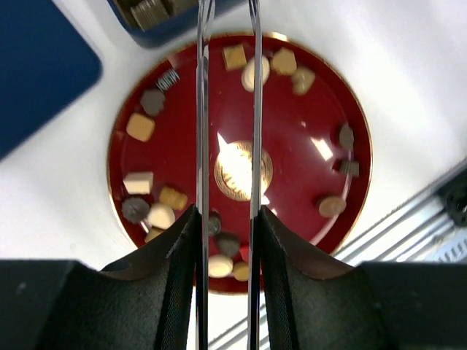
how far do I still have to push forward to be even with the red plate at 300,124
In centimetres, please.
18 centimetres
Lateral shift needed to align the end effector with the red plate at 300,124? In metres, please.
right 0.08 metres
